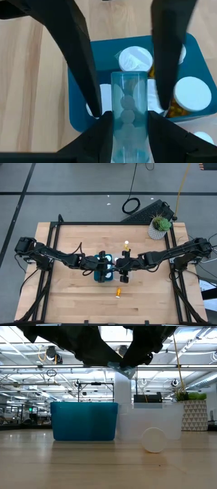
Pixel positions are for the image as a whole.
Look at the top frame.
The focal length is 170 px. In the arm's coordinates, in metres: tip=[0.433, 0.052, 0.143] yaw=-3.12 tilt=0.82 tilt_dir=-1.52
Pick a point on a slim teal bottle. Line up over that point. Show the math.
Slim teal bottle: at (128, 123)
Going straight down, the gripper lands at: (128, 116)
Offset right in the image ≈ -0.001 m
Offset up in the image ≈ -0.007 m
Image right, in the arm's axes = (cos(yaw), sin(yaw)) = (cos(-3.12), sin(-3.12)) = (-1.000, -0.022)
Image up, in the arm's axes = (-sin(yaw), cos(yaw)) = (0.022, -1.000)
Move = offset right · image right + offset up · image up = -0.001 · (-1.000, -0.022) + (-0.007) · (0.022, -1.000) = (0.001, 0.007) m
Goal = tip + move = (0.433, 0.052) + (0.001, 0.007) = (0.434, 0.059) m
Distance to move = √(0.001² + 0.007²) = 0.007 m
Already lined up (within 0.02 m)? 0.007 < 0.02, so yes
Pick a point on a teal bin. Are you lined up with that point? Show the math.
Teal bin: at (79, 111)
Going straight down, the gripper lands at: (128, 116)
Offset right in the image ≈ -0.053 m
Offset up in the image ≈ 0.033 m
Image right, in the arm's axes = (cos(yaw), sin(yaw)) = (cos(-3.12), sin(-3.12)) = (-1.000, -0.022)
Image up, in the arm's axes = (-sin(yaw), cos(yaw)) = (0.022, -1.000)
Move = offset right · image right + offset up · image up = -0.053 · (-1.000, -0.022) + 0.033 · (0.022, -1.000) = (0.054, -0.032) m
Goal = tip + move = (0.433, 0.052) + (0.054, -0.032) = (0.487, 0.020) m
Distance to move = √(0.054² + (-0.032)²) = 0.063 m
Lined up (within 0.02 m)? 0.063 ≥ 0.02, so no
